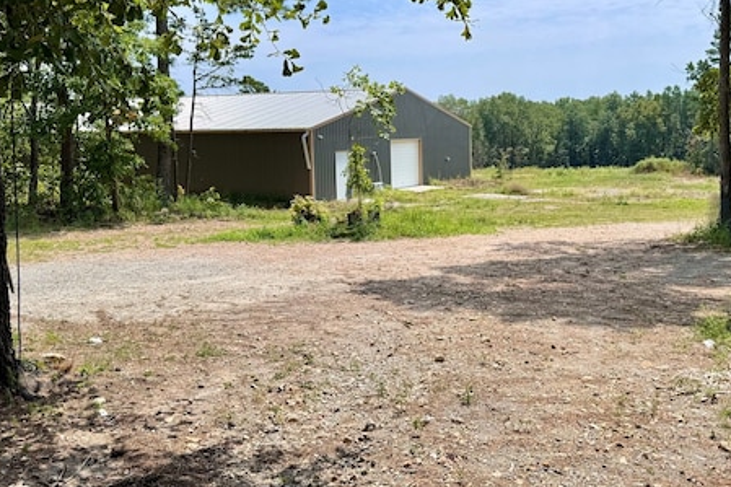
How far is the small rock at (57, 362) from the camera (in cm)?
507.8
